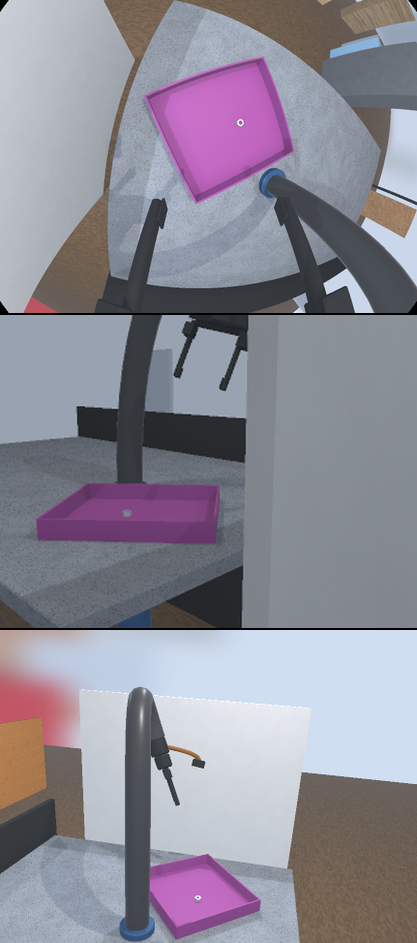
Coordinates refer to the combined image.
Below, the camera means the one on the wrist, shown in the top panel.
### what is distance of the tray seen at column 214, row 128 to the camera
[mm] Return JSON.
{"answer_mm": 370}

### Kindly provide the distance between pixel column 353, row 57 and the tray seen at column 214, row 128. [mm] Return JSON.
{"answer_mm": 1552}

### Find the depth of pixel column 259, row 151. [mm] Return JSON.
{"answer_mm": 409}

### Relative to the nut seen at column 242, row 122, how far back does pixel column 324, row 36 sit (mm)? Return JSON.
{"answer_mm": 727}

